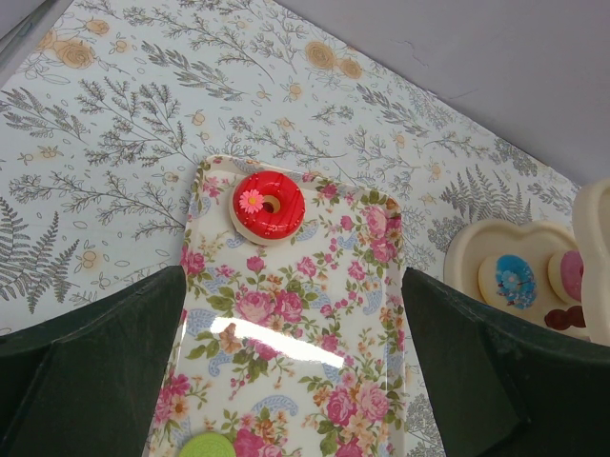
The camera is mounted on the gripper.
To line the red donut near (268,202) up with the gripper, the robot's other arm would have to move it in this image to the right.
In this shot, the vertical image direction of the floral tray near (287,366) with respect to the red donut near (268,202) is down.
